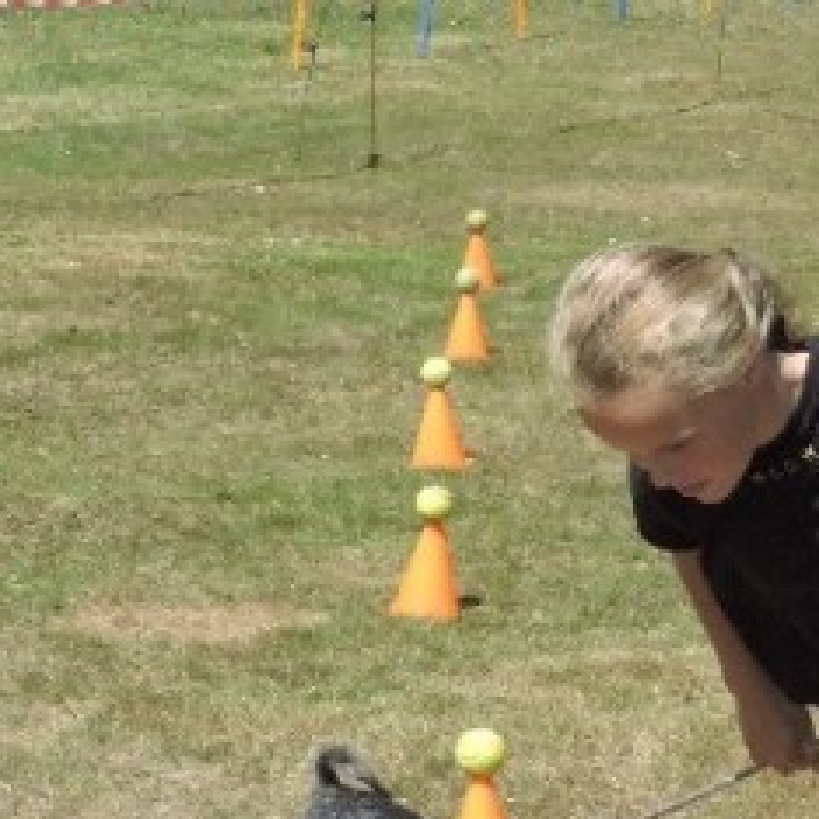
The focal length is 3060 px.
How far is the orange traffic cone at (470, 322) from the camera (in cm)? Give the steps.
Edges: (467, 268), (467, 366)
Real size ≈ 41.5 cm
Apparent size = 366 − 268 = 98 px
Distance = focal length × real size ÷ apparent size = 3060 × 41.5 ÷ 98 = 1295.8 cm
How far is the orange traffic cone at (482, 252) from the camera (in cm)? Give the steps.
Edges: (470, 210), (487, 293)
Real size ≈ 40.2 cm
Apparent size = √((487 − 470)² + (293 − 210)²) = 85 px
Distance = focal length × real size ÷ apparent size = 3060 × 40.2 ÷ 85 = 1447.2 cm
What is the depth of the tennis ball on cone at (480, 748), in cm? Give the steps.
Edges: (452, 751), (508, 751)
Real size ≈ 12.0 cm
Apparent size = 508 − 452 = 56 px
Distance = focal length × real size ÷ apparent size = 3060 × 12.0 ÷ 56 = 655.7 cm
